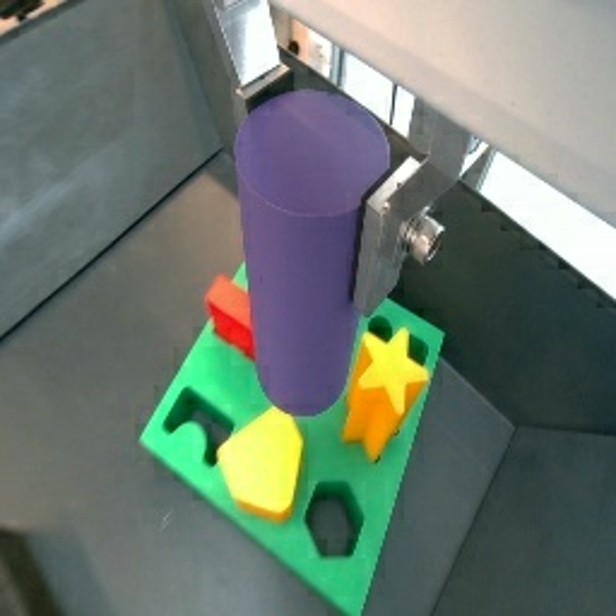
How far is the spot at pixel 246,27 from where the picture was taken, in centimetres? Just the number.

13

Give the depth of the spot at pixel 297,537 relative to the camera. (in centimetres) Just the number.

32

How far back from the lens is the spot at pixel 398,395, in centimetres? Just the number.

27

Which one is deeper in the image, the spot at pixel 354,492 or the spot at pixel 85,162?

spot at pixel 85,162

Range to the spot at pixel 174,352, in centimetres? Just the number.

45

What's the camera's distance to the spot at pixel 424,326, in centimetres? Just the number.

41

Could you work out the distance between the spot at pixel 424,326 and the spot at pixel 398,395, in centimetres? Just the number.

16

